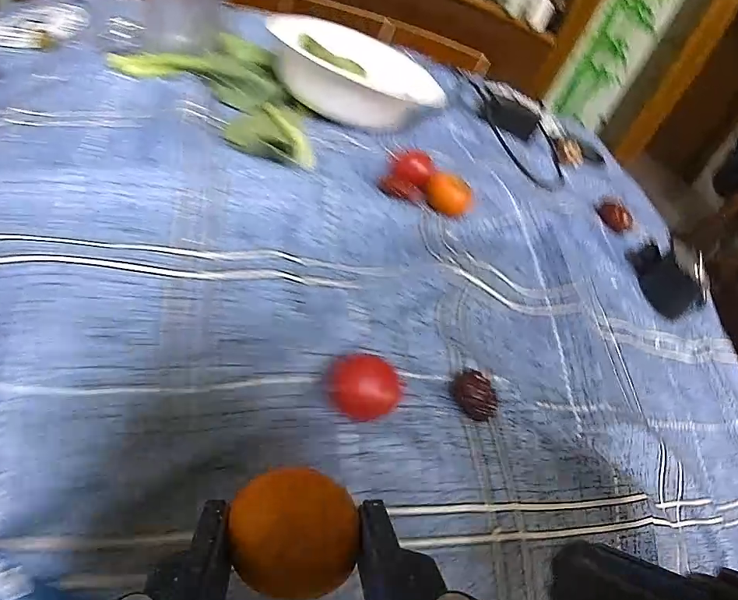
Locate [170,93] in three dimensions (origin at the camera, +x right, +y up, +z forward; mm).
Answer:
(-149, 172, 336)

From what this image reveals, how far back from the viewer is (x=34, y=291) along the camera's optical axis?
0.188 metres

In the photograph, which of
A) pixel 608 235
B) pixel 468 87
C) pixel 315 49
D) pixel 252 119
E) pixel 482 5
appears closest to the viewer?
pixel 252 119

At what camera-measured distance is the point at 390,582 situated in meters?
0.079

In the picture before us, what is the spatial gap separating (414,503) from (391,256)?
0.150m

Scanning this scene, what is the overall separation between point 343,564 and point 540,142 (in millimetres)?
554

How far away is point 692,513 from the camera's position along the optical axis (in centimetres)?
25.3

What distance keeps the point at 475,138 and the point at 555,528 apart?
1.232 feet

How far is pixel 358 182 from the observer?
329 millimetres

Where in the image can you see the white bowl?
(360, 77)

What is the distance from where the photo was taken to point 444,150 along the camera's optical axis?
0.413m

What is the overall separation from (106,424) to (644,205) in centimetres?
63.4

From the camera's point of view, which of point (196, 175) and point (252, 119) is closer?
point (196, 175)

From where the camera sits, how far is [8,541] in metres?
0.119

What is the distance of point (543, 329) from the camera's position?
30.0 cm

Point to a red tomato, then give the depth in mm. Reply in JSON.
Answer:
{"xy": [363, 386], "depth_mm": 196}

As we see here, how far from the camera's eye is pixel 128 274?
0.701 ft

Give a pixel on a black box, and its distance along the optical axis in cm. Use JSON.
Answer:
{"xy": [667, 280], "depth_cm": 38.7}

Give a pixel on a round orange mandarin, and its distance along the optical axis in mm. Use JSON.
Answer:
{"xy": [294, 533], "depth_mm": 96}

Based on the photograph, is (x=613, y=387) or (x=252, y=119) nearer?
(x=613, y=387)

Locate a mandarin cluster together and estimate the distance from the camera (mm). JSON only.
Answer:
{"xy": [450, 195], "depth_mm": 334}

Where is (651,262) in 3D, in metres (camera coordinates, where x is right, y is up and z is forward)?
(0.277, 0.049, 0.409)

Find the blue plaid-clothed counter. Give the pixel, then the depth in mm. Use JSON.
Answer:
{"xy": [140, 299], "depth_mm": 207}
